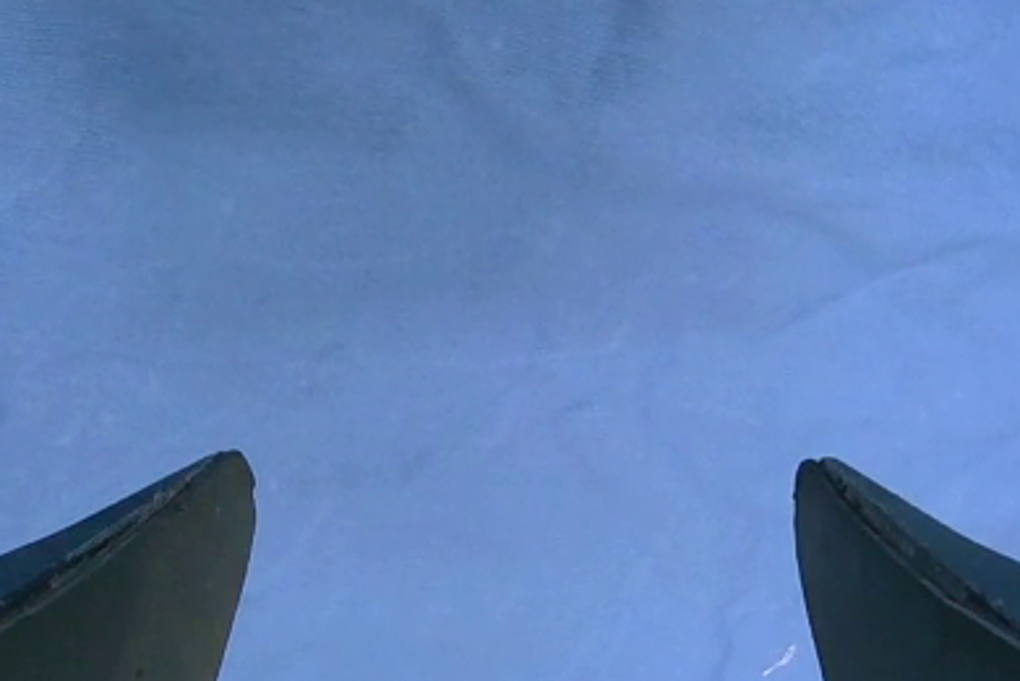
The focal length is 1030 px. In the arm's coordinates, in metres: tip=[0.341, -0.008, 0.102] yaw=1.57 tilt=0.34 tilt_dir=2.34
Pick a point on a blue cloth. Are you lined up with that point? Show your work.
Blue cloth: at (567, 113)
Spot straight below the gripper: (442, 200)
Error right in the image ≈ 0.027 m
Error up in the image ≈ 0.017 m
Image right, in the arm's axes = (cos(yaw), sin(yaw)) = (cos(1.57), sin(1.57)) = (0.001, 1.000)
Image up, in the arm's axes = (-sin(yaw), cos(yaw)) = (-1.000, 0.001)
Move = error right × image right + error up × image up = 0.027 × (0.001, 1.000) + 0.017 × (-1.000, 0.001) = (-0.017, 0.027) m
Target = tip + move = (0.341, -0.008) + (-0.017, 0.027) = (0.324, 0.019) m
Length of the move = √((-0.017)² + 0.027²) = 0.032 m
Lined up (within 0.02 m)? 0.032 ≥ 0.02, so no
